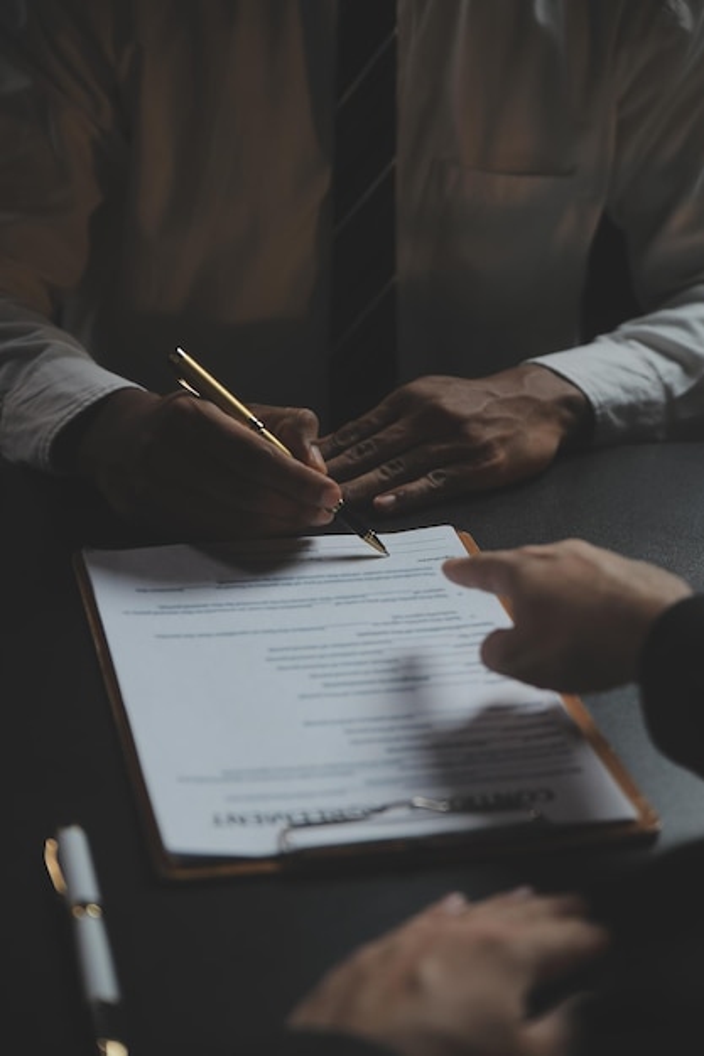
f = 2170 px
Tell me the distance from the camera to the clipboard at (372,849).
1) 135.2 centimeters
2) 95.2 centimeters
2
Distance of the spot at (265,576) from the lens?
1) 60.6 centimeters
2) 15.6 centimeters
3) 119.1 centimeters
4) 30.8 centimeters
3
Depth of the clipboard metal clip at (417,803) from the viewer?
1) 97.5 centimeters
2) 47.2 centimeters
3) 22.9 centimeters
1
In three-dimensional space, how far apart are the clipboard metal clip at (417,803) and the clipboard at (372,849)?
1) 7.4 centimeters
2) 3.5 centimeters
2
